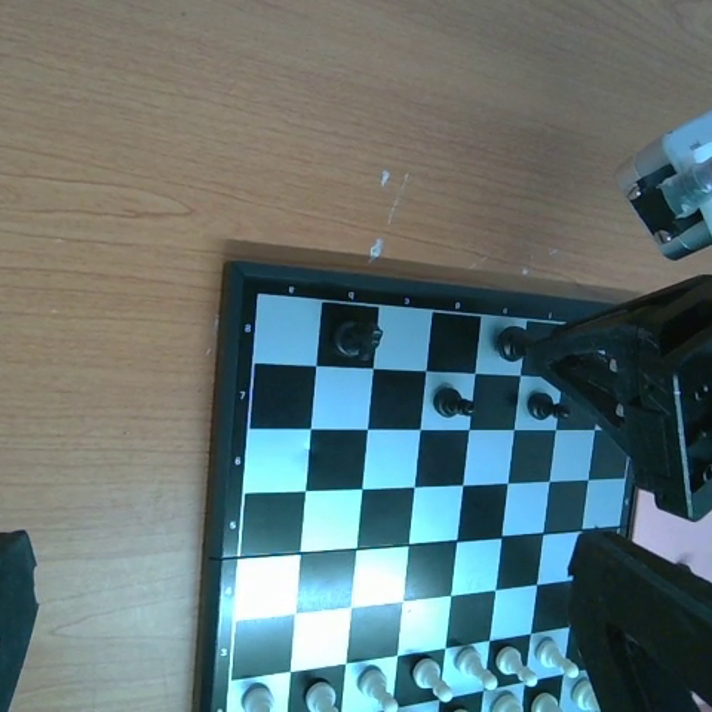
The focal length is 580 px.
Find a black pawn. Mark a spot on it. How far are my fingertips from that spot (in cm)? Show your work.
Where the fingertips would meet: at (303, 568), depth ≈ 9.5 cm
Black pawn: at (543, 407), depth ≈ 33.0 cm
Forward = object depth − fingertip depth = 33.0 − 9.5 = 23.5 cm
Right of the fingertips ≈ 13.9 cm
Down from the fingertips ≈ -0.7 cm
Straight-line distance = √(forward² + right² + down²) = √(23.5² + 13.9² + (-0.7)²) = 27.3 cm
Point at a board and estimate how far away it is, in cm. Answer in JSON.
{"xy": [384, 533], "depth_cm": 30.9}
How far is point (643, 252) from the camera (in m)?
0.376
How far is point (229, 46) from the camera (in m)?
0.271
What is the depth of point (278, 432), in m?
0.283
